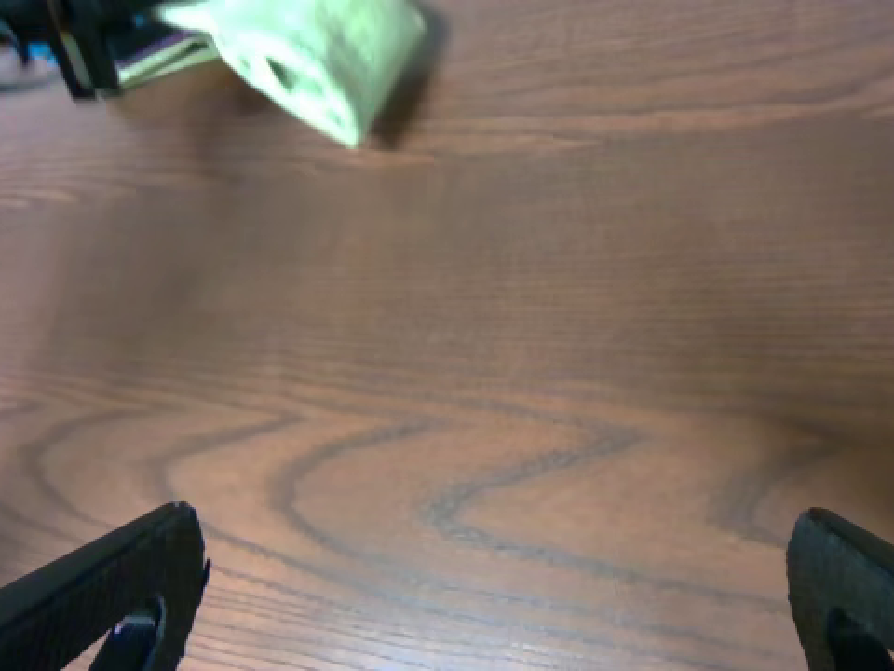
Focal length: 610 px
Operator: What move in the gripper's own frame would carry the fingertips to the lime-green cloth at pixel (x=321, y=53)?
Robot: 10 cm left, then 7 cm up, then 31 cm forward
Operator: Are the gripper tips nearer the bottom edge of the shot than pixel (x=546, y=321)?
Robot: yes
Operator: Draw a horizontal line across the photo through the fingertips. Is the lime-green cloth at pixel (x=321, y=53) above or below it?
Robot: above
